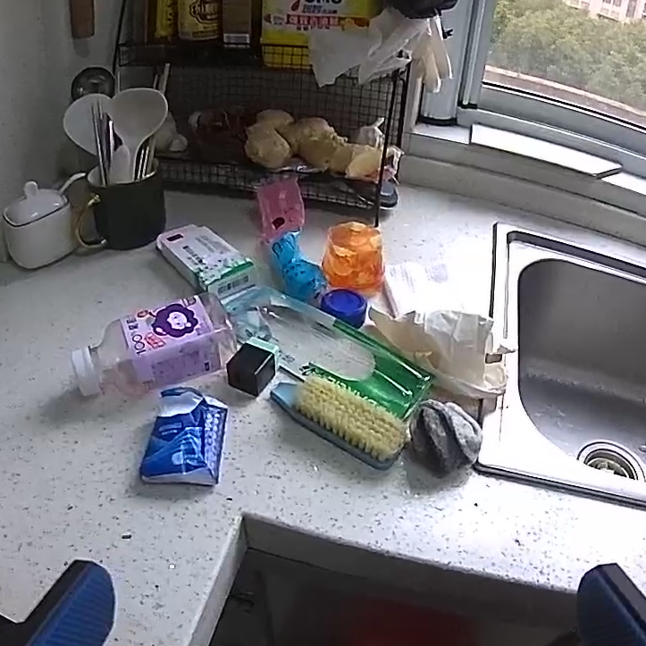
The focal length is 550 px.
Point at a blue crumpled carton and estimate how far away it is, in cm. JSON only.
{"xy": [183, 437], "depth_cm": 38.2}
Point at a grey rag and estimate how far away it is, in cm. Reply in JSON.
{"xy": [446, 431], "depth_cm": 39.3}
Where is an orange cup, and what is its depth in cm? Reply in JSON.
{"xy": [354, 255], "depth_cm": 50.8}
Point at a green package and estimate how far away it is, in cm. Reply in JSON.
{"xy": [354, 358], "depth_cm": 48.6}
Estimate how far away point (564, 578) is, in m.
0.350
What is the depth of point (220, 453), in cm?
39.8
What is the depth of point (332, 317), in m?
0.492
